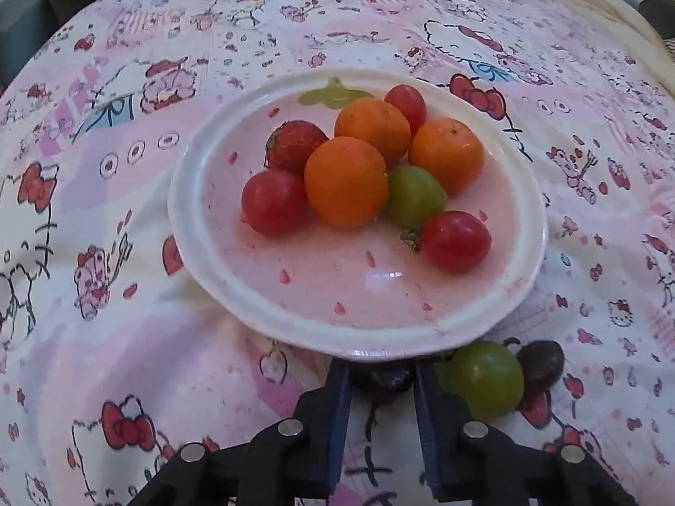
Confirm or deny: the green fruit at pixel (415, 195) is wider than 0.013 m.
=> yes
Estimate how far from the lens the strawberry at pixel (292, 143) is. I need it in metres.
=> 0.148 m, roughly.
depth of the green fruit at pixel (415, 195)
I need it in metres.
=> It's 0.151 m away.
